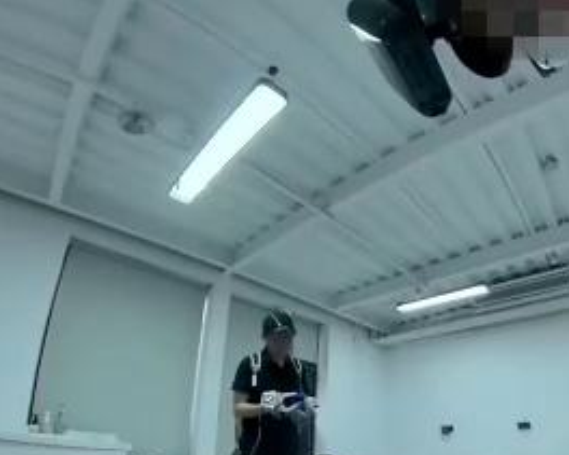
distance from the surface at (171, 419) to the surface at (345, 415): 2.44 m
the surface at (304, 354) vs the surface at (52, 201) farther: the surface at (304, 354)
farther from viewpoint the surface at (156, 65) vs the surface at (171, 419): the surface at (171, 419)
